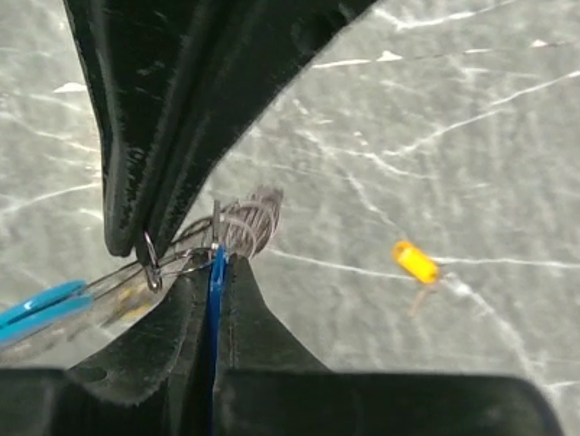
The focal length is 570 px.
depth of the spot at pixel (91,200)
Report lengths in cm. About 43.2 centimetres
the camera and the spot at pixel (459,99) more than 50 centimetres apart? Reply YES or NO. YES
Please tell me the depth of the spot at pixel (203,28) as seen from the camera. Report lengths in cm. About 8.6 centimetres
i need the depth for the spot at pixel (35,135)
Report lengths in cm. About 42.2 centimetres
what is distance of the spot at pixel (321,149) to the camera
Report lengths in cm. About 51.8 centimetres
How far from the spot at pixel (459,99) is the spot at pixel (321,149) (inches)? About 6.7 inches
